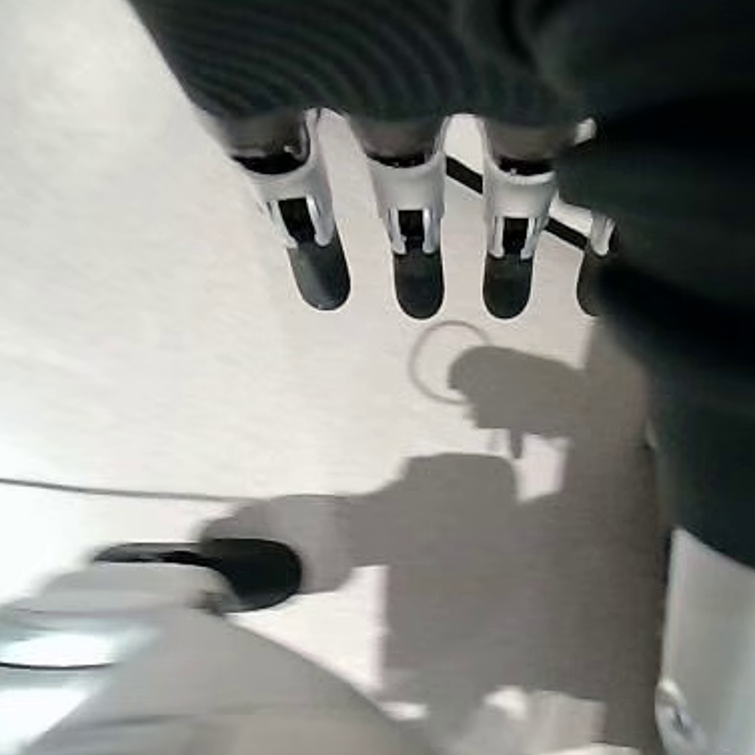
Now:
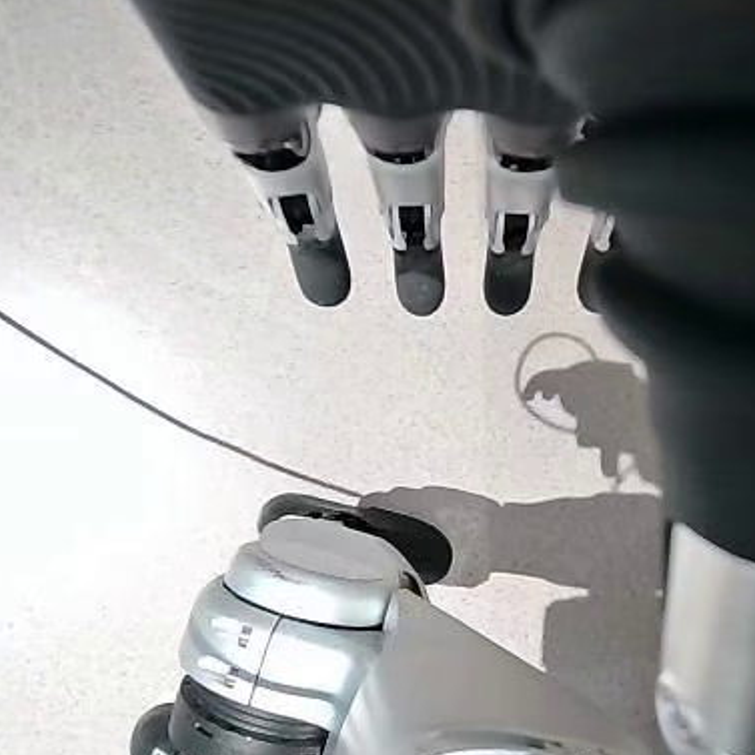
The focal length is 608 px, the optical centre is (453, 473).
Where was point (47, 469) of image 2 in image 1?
out of view
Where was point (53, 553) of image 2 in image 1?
out of view
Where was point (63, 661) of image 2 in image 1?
out of view
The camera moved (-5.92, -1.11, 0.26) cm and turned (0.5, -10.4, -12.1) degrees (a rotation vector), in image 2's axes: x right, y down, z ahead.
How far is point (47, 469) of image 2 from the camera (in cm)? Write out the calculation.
Match in image 1: out of view, so can't triangulate
Depth by eye ≈ 54.2 cm
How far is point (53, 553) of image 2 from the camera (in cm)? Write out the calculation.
Match in image 1: out of view, so can't triangulate
Depth by eye ≈ 54.0 cm
